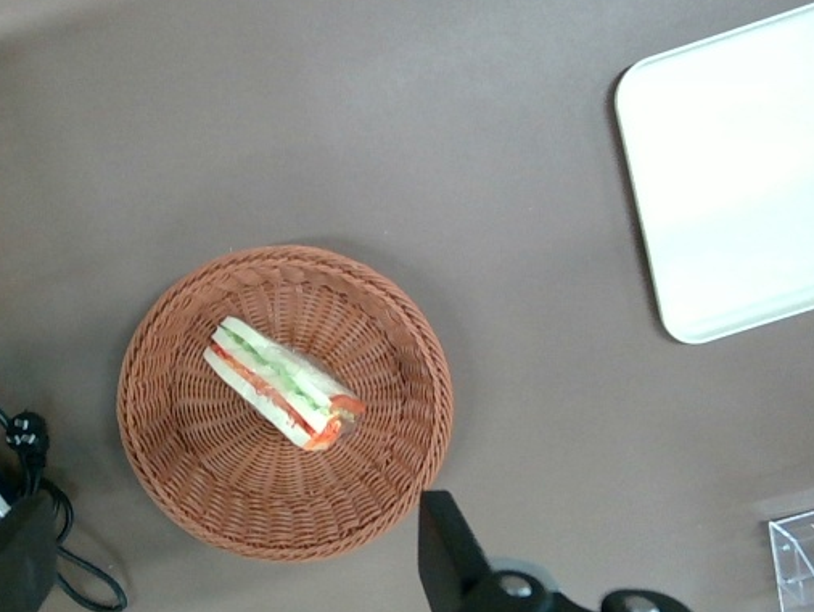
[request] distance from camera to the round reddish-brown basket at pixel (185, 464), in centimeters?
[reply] Estimated at 57.6 cm.
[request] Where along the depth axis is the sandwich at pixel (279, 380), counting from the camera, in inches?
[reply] Depth: 20.0 in.
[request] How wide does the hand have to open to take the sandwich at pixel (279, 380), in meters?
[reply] Roughly 0.058 m.
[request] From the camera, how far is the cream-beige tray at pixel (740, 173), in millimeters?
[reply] The cream-beige tray at pixel (740, 173) sits about 555 mm away.
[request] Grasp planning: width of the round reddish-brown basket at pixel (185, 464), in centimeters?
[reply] I'd put it at 29.1 cm.
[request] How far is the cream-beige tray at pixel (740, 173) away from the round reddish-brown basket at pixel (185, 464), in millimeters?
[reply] Estimated: 568 mm.
